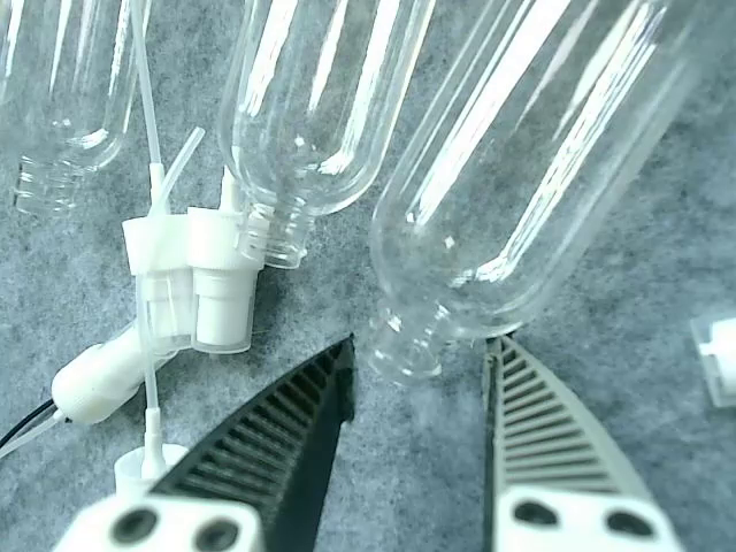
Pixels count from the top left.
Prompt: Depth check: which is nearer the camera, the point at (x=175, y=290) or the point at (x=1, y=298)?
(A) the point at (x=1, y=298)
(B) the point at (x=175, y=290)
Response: (B)

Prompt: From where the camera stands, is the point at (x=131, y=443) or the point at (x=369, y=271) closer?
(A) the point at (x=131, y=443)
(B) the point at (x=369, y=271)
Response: (B)

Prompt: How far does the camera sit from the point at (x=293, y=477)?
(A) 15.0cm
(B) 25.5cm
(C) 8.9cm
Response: (C)

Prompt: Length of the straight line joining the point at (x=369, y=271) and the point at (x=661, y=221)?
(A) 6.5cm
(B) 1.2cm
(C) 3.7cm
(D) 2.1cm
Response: (A)

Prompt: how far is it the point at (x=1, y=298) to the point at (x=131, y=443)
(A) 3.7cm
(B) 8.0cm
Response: (B)

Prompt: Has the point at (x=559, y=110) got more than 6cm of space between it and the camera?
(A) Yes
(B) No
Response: (A)

